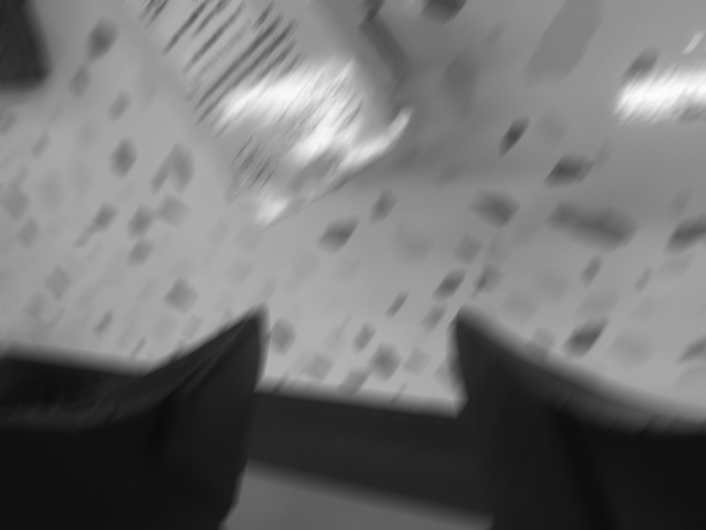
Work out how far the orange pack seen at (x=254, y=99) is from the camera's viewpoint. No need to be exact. 14 cm.
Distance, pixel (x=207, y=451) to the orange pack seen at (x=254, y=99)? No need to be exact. 11 cm.
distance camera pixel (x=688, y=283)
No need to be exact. 17 cm.
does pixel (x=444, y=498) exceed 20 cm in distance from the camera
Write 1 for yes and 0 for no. 1
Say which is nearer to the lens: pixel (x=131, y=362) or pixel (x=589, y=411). Pixel (x=589, y=411).
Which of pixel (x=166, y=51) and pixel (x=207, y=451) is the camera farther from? Pixel (x=166, y=51).
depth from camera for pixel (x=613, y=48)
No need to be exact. 14 cm.
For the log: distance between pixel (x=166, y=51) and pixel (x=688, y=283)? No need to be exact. 21 cm.
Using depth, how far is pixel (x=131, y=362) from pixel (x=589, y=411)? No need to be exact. 40 cm.
